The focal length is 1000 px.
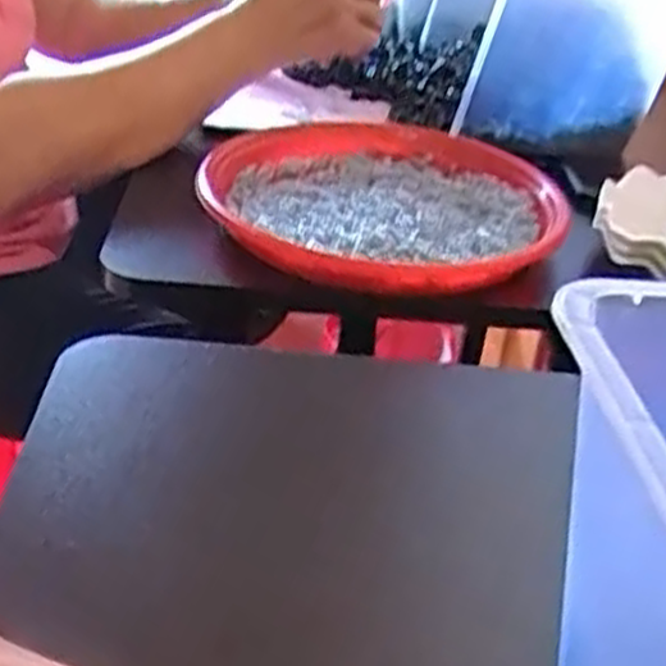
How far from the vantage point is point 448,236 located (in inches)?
25.36

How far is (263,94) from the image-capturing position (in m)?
0.923

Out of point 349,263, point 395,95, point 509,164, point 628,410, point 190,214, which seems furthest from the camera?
point 395,95

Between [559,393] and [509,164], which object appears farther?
[509,164]

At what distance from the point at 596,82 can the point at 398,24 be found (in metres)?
0.300

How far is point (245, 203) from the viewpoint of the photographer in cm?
66.3

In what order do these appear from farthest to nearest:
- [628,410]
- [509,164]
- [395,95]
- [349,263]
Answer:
[395,95]
[509,164]
[349,263]
[628,410]

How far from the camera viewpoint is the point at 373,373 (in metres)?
0.518

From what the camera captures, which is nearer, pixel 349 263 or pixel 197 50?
pixel 349 263

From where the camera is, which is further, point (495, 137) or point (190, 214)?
point (495, 137)

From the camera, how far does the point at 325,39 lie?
0.740 meters

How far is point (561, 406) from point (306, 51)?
37.8 cm

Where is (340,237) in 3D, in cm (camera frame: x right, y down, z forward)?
(0.4, -5.9, 61.7)

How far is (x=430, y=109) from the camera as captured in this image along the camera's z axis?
2.825ft

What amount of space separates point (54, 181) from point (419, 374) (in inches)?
12.72

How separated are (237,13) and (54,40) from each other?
33.7cm

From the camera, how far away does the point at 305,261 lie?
23.21 inches

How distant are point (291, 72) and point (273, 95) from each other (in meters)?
0.048

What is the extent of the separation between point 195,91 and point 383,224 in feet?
0.853

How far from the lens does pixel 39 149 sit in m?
0.677

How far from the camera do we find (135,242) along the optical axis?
1.987ft

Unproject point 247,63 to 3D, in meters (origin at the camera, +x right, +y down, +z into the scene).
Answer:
(-0.068, -0.217, 0.790)

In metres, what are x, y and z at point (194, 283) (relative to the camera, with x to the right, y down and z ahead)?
(-0.083, -0.029, 0.588)
